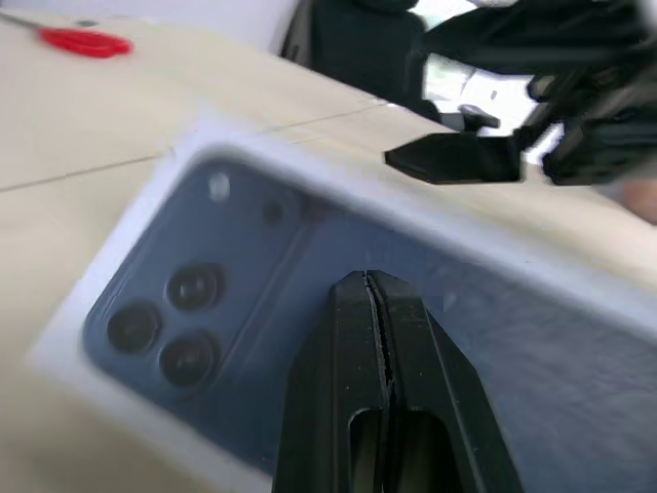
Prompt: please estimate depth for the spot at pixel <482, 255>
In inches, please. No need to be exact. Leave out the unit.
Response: 4

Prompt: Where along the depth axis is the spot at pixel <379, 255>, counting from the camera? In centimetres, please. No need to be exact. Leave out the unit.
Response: 11

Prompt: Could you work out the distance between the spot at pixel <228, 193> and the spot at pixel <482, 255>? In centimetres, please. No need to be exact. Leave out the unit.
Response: 7

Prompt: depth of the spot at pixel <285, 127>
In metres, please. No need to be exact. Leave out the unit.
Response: 0.41

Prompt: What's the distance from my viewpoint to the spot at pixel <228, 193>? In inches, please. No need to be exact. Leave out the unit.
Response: 4

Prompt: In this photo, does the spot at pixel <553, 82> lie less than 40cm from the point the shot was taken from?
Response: yes

